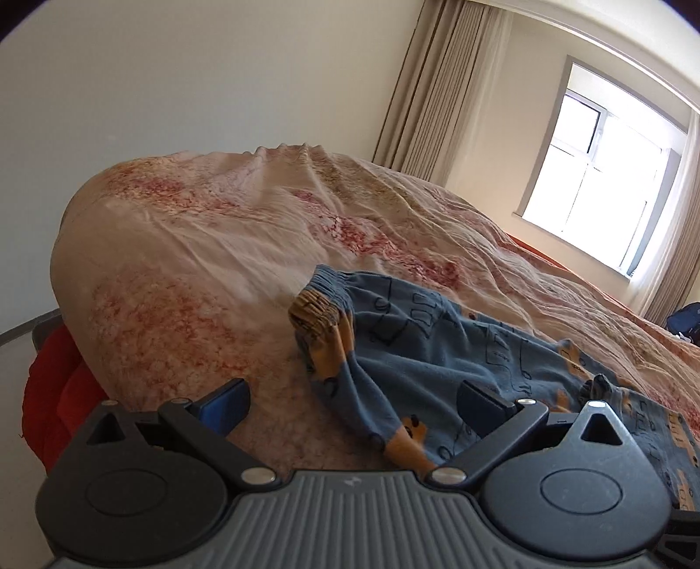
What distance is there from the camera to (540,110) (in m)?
2.028

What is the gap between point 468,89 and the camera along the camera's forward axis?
6.921 feet

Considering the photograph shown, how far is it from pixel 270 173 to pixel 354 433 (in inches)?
16.21

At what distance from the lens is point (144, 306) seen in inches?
6.66

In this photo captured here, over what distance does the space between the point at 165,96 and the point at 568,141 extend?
11.344ft

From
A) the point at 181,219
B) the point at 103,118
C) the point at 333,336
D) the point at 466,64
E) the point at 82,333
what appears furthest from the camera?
the point at 466,64

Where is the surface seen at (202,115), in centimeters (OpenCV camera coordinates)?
(-63.4, -79.3, 109.0)

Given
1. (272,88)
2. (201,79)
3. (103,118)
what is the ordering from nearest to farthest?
1. (103,118)
2. (201,79)
3. (272,88)

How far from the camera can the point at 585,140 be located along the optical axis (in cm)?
240.4

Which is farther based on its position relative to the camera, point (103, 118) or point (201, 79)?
point (201, 79)

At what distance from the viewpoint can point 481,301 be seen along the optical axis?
327mm

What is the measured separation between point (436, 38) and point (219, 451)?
3.117 m

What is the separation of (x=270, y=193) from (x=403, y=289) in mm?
242

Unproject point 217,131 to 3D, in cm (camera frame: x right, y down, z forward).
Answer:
(-60.7, -77.3, 121.1)

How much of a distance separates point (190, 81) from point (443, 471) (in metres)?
1.426

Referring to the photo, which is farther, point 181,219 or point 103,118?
point 103,118

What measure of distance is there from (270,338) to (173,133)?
1.278 metres

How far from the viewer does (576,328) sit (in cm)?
33.8

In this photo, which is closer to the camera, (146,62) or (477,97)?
(146,62)

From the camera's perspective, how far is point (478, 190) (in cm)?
250.0

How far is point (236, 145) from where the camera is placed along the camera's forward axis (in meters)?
1.357

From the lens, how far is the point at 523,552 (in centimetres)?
3.7

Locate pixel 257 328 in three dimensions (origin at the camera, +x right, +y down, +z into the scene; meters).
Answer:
(-0.056, 0.014, 0.185)
